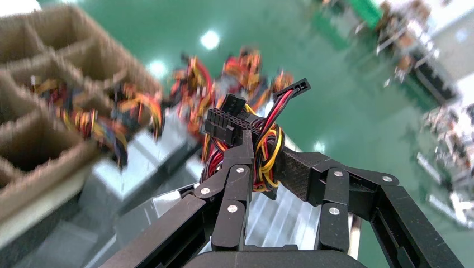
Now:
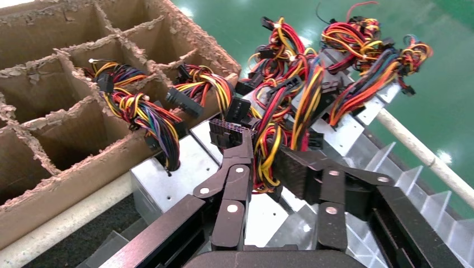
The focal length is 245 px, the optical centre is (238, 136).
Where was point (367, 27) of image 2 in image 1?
[253, 61]
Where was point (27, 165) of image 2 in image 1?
out of view
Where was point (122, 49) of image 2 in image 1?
[58, 68]
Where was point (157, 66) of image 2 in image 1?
[94, 84]
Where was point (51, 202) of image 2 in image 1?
[18, 201]
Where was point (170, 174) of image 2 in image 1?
[122, 171]
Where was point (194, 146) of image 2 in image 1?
[135, 151]
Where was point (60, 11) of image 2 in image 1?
out of view
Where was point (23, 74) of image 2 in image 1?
out of view
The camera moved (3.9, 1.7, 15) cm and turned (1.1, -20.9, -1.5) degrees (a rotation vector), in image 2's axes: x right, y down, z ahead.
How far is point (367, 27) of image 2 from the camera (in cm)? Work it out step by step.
In image 1: (253, 61)
Lens distortion: small
With the camera's turn undone = (253, 61) rotated by (-1.1, 20.9, 1.5) degrees = (351, 61)
Disparity in y = 61 − 27 = 34 px
Pixels from centre = 61 − 136 = -75 px
Depth = (focal length × move down − pixels from centre × move ahead) / disparity = (245 × 1.7 − (-75) × 15) / 34 = (416.5 − (-1125)) / 34 = 1541.5 / 34 = 45.3 cm
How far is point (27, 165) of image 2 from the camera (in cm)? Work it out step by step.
In image 1: out of view, so can't triangulate
Estimated depth ≈ 32.6 cm
